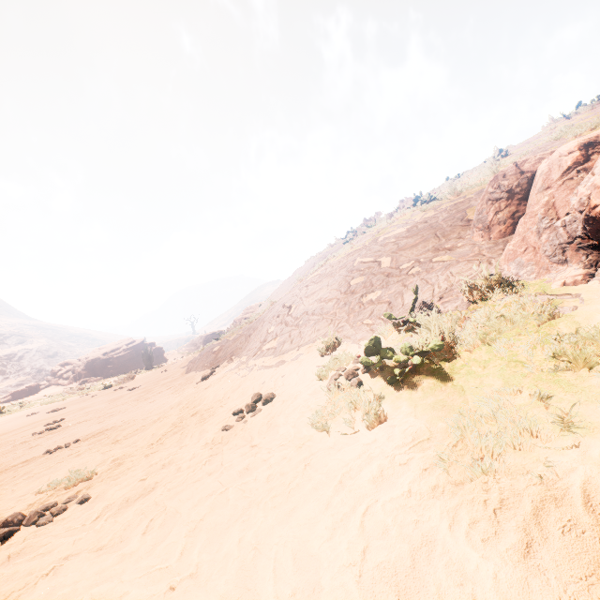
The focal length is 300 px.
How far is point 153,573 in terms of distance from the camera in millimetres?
1916

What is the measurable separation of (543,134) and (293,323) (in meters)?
13.0

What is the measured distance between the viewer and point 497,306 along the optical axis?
3.66m

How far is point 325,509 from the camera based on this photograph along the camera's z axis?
2023 millimetres

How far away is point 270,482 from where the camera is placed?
2.56 meters

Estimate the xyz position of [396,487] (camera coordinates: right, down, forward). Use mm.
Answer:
(643, 1258, 2008)

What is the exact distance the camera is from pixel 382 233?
9.70 meters

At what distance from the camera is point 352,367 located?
13.6ft

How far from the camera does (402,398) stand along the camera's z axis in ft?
9.87

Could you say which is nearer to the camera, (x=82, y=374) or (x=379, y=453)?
(x=379, y=453)

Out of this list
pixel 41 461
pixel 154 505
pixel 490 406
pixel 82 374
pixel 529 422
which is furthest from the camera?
pixel 82 374

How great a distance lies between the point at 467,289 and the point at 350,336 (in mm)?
2101

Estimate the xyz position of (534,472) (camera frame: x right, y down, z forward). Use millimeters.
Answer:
(1329, 979, 1697)

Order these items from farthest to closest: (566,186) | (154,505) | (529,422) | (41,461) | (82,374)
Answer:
(82,374)
(41,461)
(566,186)
(154,505)
(529,422)

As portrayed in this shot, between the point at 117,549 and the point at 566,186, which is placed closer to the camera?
the point at 117,549

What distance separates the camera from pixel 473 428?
83.7 inches

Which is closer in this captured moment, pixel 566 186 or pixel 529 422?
pixel 529 422

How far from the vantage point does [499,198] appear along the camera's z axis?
534 cm

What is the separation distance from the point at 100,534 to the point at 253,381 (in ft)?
11.7

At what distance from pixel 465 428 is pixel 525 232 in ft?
11.4

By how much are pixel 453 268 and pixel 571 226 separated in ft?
5.64

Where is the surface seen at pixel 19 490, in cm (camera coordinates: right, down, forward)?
(-385, 262, 411)

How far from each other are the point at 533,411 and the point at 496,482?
2.35ft
